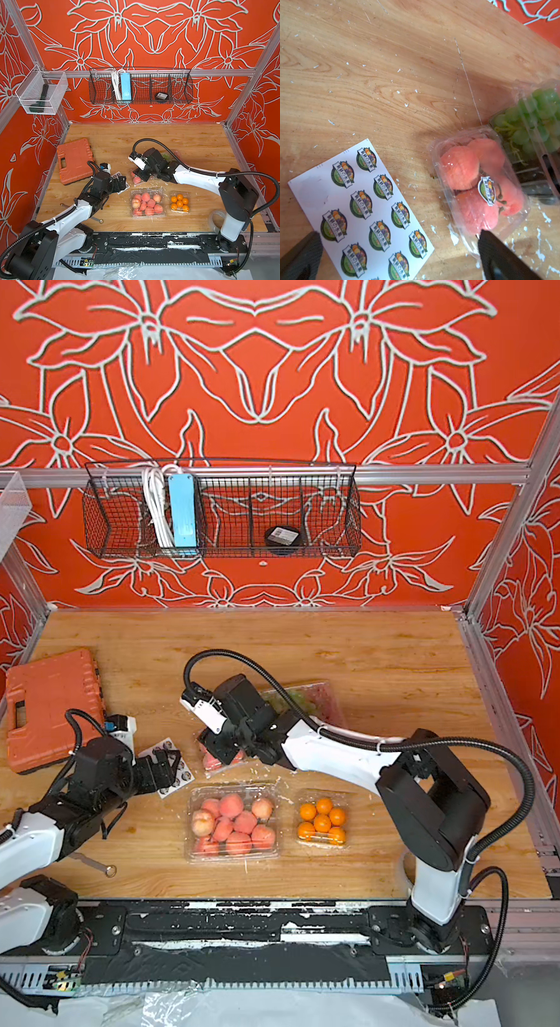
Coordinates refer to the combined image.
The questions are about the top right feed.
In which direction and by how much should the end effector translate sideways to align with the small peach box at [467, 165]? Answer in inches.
Right: 2.8 inches.
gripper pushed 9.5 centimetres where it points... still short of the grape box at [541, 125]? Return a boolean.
True
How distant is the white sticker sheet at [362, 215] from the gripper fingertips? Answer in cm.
5.8 centimetres.
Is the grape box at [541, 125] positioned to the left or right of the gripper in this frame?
Right.
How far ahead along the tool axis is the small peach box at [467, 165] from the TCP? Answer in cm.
8.4 centimetres.
